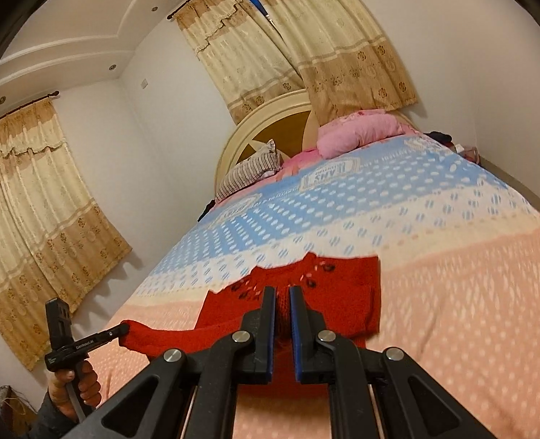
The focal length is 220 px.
Which of the point at <412, 288> and the point at <387, 239> is at the front, depth-wise?
The point at <412, 288>
Kindly provide the distance between the point at <387, 239> and the point at <256, 194>.
About 1.01 m
How far does the camera sit from the point at <125, 293>?
About 1.59 m
